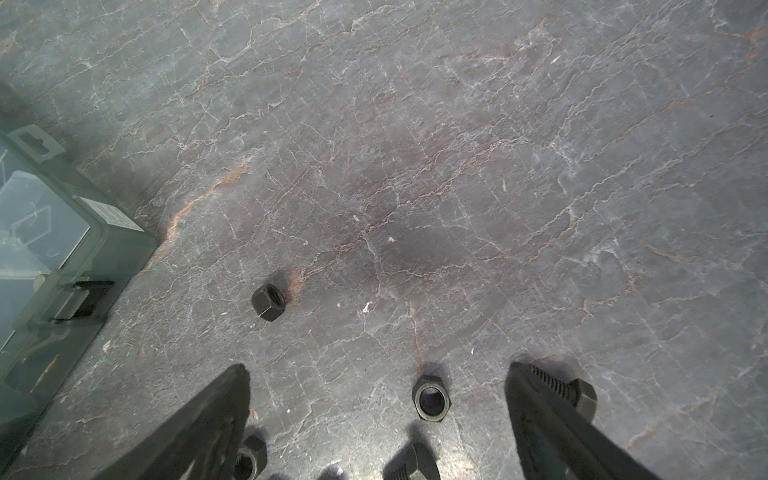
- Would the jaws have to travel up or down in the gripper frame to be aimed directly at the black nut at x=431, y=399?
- Down.
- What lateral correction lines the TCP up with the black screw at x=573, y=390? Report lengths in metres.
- Right by 0.110 metres.
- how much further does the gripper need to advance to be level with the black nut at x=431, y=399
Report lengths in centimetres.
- 4.2 centimetres.
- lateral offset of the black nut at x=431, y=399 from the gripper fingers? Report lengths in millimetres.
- Right by 35 millimetres.
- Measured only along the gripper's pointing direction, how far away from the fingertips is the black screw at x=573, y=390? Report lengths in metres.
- 0.033 metres.
